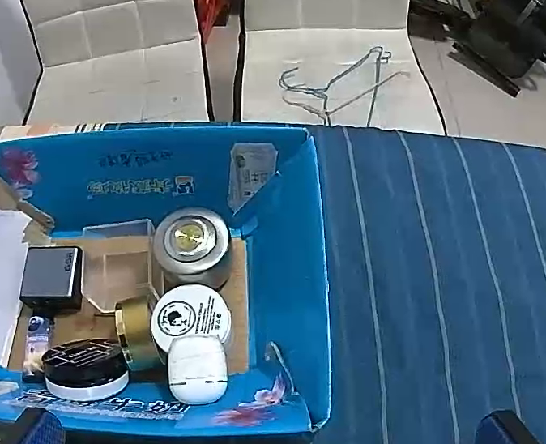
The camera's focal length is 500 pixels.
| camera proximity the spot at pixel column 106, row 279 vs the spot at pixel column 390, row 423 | The spot at pixel column 390, row 423 |
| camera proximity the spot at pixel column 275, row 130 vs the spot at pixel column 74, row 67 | The spot at pixel column 275, row 130 |
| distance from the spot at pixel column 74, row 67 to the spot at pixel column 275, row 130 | 0.881m |
